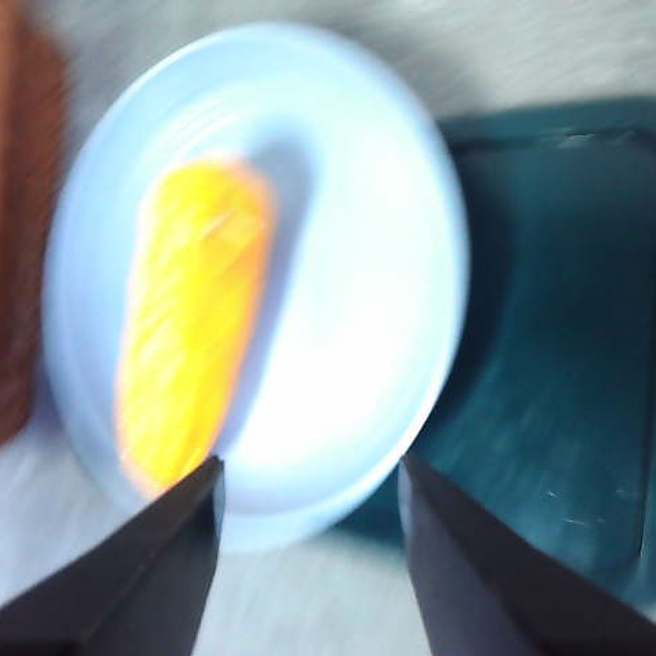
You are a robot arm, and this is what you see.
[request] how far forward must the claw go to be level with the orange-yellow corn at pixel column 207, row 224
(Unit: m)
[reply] Close to 0.113 meters.
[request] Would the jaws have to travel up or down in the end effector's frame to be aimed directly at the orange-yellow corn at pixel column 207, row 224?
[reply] The gripper should go up.
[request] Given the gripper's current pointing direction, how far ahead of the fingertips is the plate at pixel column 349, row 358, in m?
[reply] 0.111 meters forward.
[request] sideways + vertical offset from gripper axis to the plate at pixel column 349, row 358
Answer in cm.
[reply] It's 1.4 centimeters to the right and 2.5 centimeters down.
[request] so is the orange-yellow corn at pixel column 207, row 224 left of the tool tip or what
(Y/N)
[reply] Y
